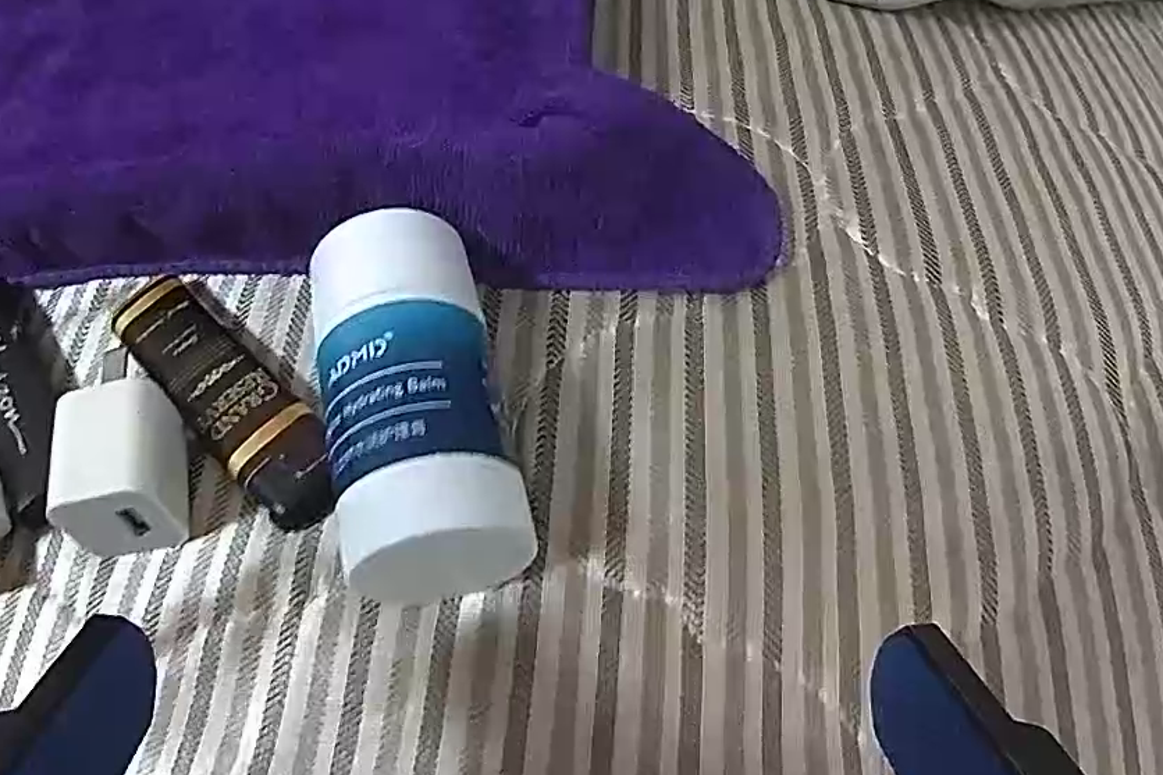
Q: In the camera image, which way should you not move to go from the white charger toward the white-and-blue balm jar, left or right?
A: right
B: left
A: B
Q: A person facing toward the camera: which side of the dark tube is the white-and-blue balm jar on for them, left or right?
A: right
B: left
A: B
